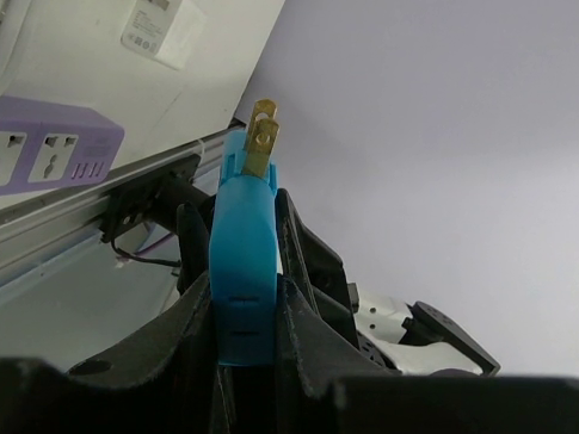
1. depth of point (417,154)
(in inches)
29.6
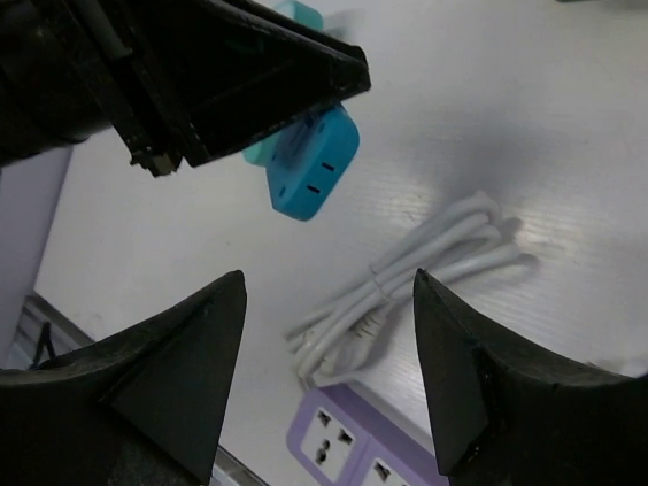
2. depth of point (211,425)
(in inches)
4.6
